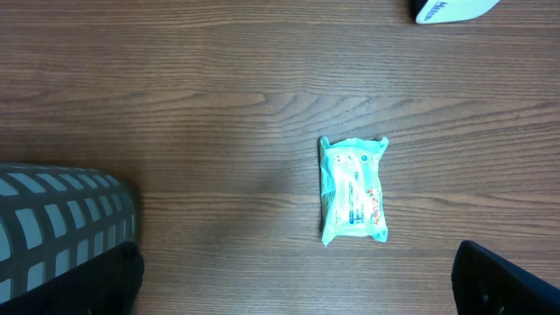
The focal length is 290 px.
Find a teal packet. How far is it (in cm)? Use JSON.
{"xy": [351, 185], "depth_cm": 33.2}
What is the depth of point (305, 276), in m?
0.358
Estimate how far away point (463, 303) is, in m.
0.087
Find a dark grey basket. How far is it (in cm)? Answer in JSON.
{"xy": [68, 215], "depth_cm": 19.2}
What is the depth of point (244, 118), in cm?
35.1
